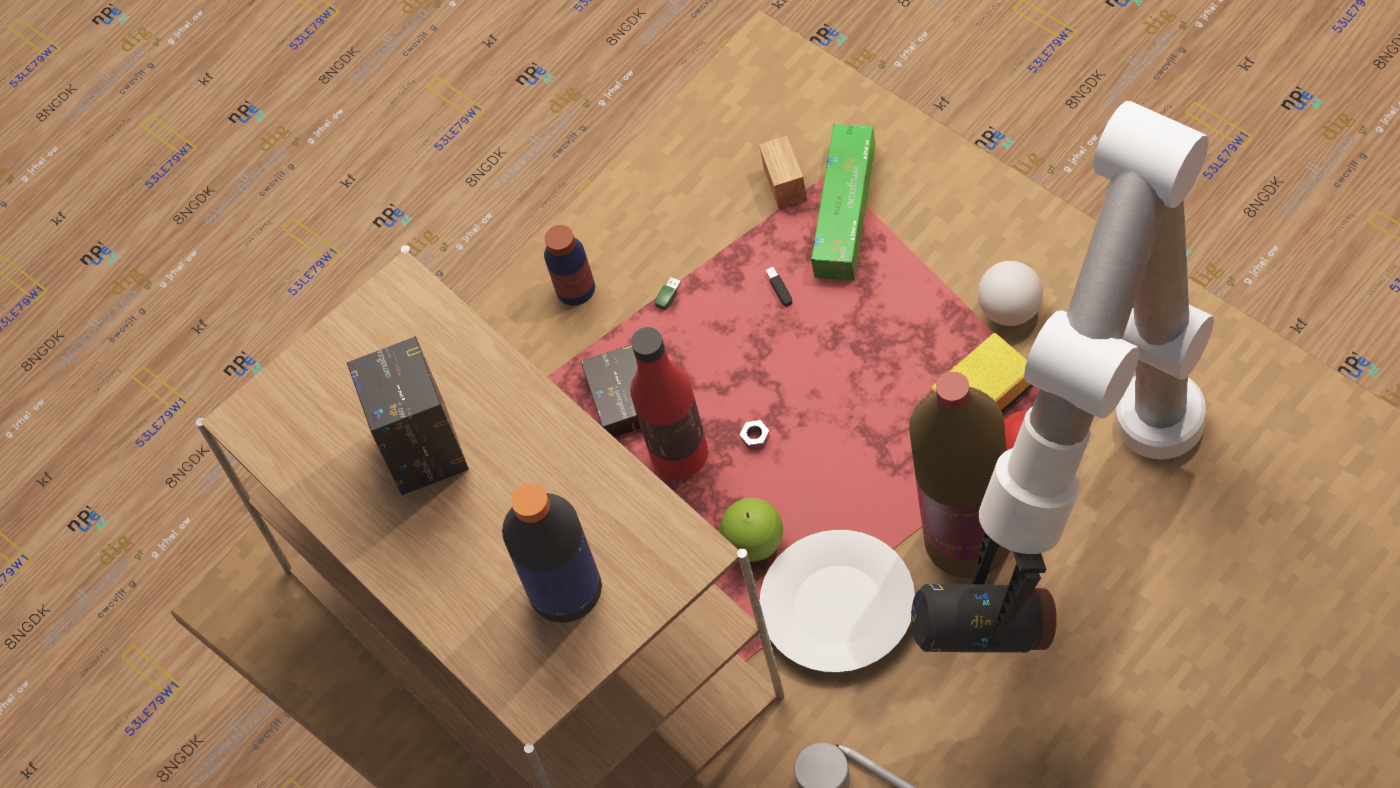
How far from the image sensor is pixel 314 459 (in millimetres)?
2567

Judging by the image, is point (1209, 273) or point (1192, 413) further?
point (1209, 273)

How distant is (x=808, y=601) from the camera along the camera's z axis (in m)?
2.783

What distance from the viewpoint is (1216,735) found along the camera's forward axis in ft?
8.750

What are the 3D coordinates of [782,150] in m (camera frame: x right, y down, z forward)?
(0.088, -0.258, 2.994)

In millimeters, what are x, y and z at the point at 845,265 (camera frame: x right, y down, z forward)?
(151, -134, 2934)

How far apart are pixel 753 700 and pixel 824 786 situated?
0.124 m

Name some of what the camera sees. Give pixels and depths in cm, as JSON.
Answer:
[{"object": "bottle", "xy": [666, 409], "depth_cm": 274.9}]

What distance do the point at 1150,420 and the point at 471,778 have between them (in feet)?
2.471

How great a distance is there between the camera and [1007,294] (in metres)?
2.858

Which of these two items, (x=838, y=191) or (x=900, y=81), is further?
(x=900, y=81)

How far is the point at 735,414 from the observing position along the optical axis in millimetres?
2900

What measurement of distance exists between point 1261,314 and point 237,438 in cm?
153.9

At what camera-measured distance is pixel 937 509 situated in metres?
2.663

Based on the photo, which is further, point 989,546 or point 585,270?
point 585,270

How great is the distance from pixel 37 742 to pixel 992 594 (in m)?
1.491

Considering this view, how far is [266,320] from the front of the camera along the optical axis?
380.1 cm

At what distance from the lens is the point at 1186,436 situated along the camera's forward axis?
278.6cm
